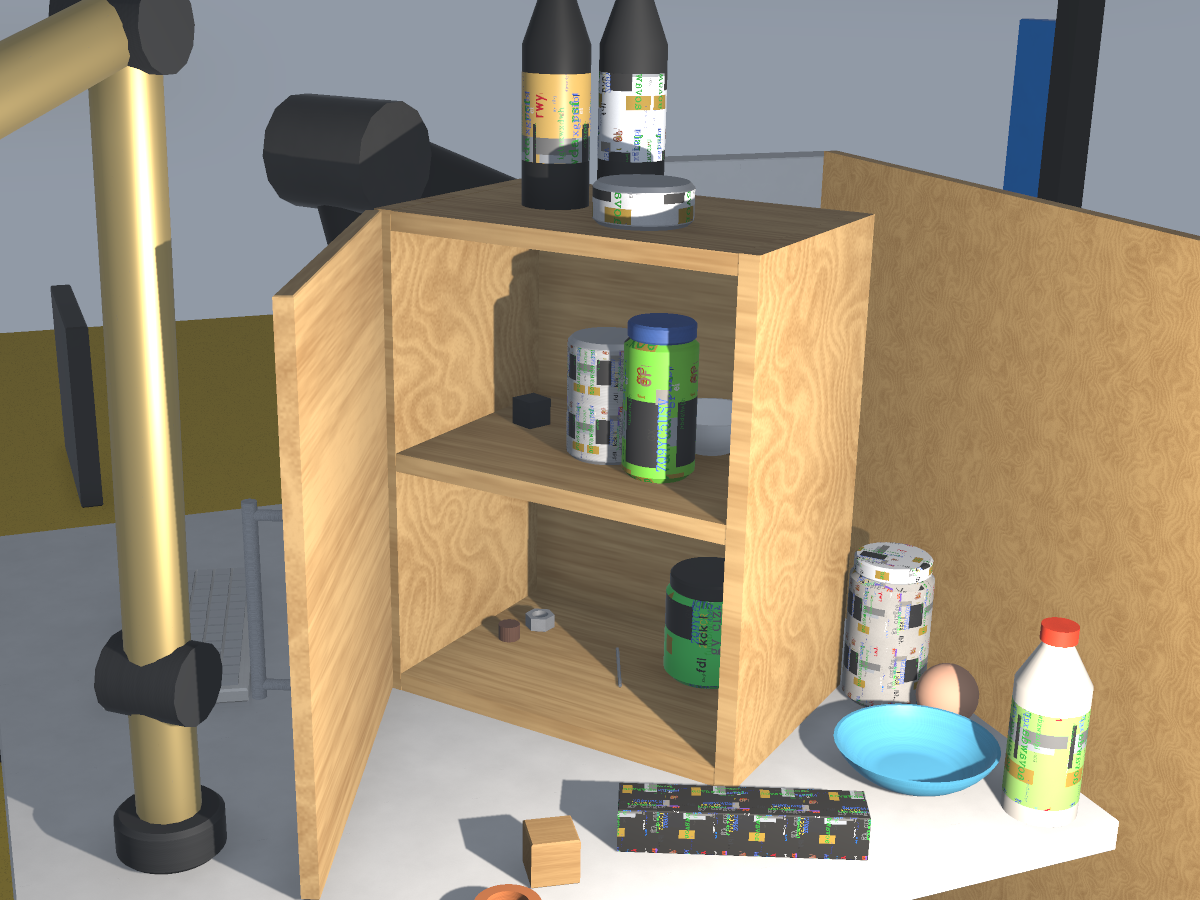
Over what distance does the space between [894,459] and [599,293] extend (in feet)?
2.16

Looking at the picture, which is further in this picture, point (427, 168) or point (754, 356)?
point (427, 168)

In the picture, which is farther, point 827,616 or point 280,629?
point 280,629

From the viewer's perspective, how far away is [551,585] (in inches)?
64.49

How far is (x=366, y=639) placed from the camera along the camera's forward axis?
130.5 cm

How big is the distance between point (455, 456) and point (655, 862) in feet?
1.33

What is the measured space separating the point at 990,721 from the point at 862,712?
575 millimetres

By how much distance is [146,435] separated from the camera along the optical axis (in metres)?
1.08

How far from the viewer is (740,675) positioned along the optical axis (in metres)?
1.26

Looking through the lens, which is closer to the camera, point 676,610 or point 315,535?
point 315,535

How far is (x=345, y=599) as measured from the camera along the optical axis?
1203 millimetres

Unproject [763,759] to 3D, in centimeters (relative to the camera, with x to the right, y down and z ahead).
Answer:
(14.3, 27.0, 134.4)

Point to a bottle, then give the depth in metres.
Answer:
(1048, 730), 1.225 metres

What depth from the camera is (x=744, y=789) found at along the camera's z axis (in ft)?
4.02

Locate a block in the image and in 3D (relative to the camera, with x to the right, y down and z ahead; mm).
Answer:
(551,851), at (-36, 299, 1148)

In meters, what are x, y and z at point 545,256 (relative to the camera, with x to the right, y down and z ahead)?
(-0.054, -0.193, 1.534)

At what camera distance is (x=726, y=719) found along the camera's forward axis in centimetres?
127.7

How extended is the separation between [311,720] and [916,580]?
0.58 metres

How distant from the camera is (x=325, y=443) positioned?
3.636 ft
